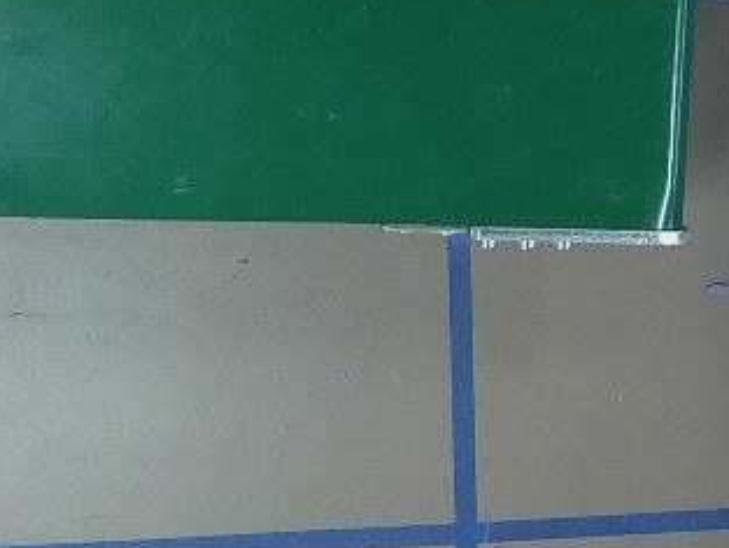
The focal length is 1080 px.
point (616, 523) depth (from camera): 49.3 cm
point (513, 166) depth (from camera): 38.6 cm
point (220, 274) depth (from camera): 47.2 cm
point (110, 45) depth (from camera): 38.6 cm
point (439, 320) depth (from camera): 47.4 cm
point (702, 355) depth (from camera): 47.3 cm
